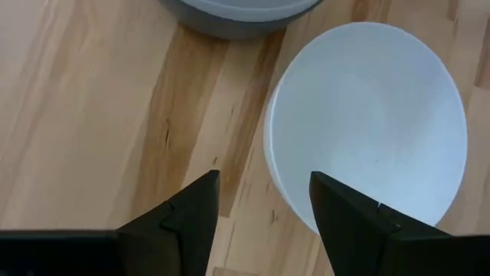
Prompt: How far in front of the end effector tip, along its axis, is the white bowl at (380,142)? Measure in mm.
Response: 97

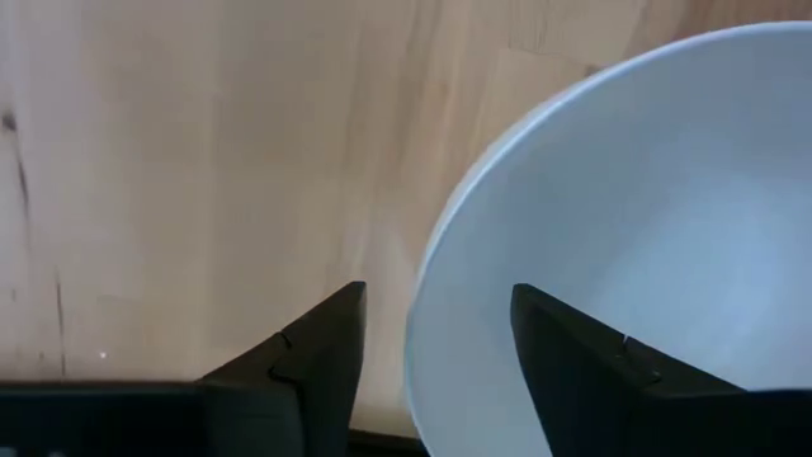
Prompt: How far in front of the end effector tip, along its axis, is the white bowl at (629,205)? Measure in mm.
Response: 41

